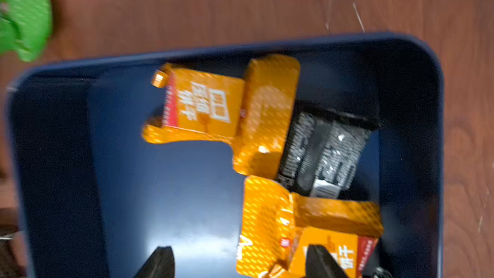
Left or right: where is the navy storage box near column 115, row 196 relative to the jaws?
left

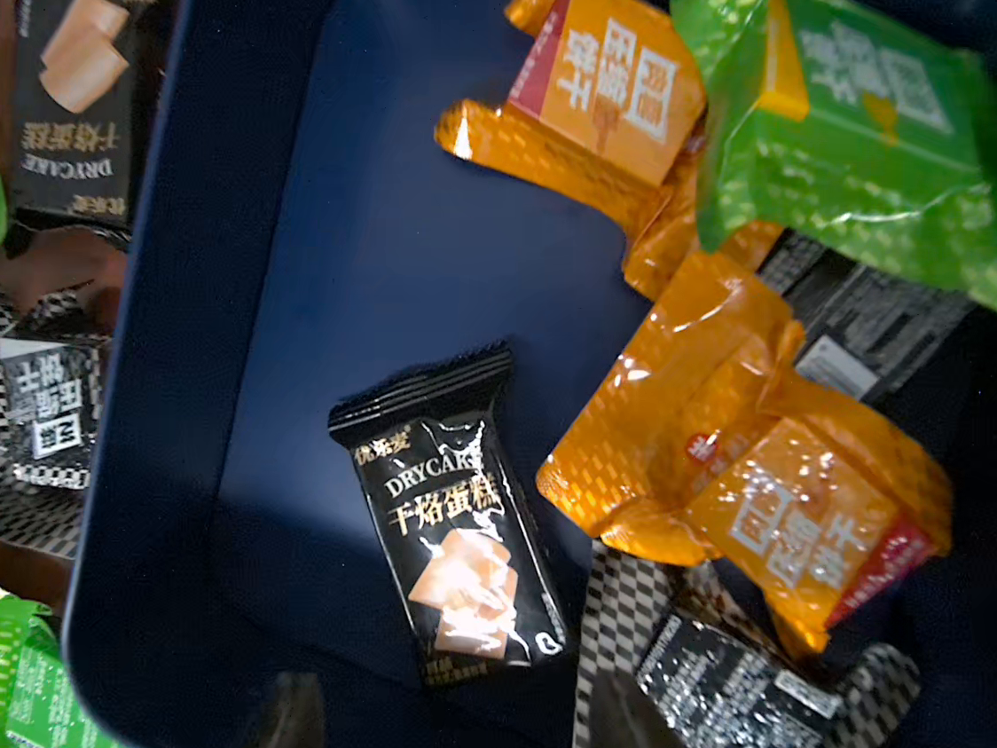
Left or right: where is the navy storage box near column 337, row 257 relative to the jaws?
left

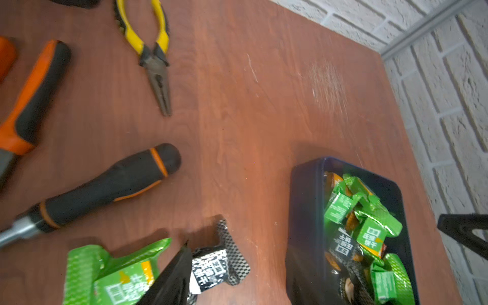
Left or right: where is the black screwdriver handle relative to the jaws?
left

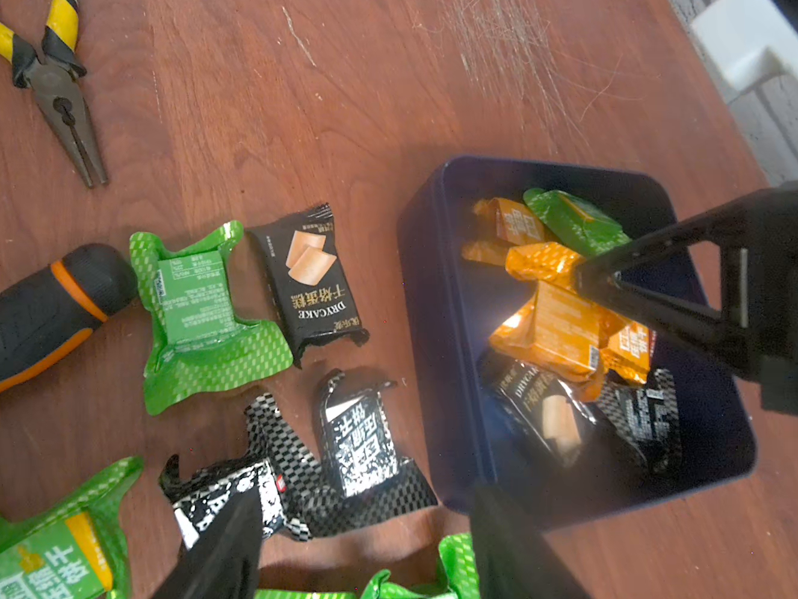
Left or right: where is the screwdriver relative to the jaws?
left

